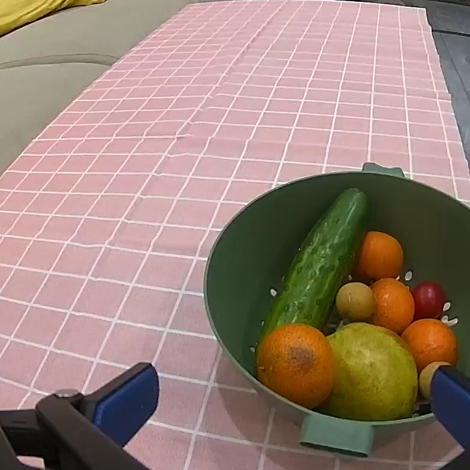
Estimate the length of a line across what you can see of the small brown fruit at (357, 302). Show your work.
Actual span ≈ 2.5 cm
Endpoints: (335, 302), (374, 302)
Apparent span = 374 − 335 = 39 px
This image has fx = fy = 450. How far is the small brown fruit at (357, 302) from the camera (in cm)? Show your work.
Depth = focal length × actual span / apparent span = 450 × 2.5 / 39 = 28.8 cm
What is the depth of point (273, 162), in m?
0.485
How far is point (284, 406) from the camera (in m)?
0.216
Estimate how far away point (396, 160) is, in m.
0.485
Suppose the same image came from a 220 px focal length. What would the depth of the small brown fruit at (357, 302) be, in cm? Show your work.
Depth = focal length × actual span / apparent span = 220 × 2.5 / 39 = 14.1 cm
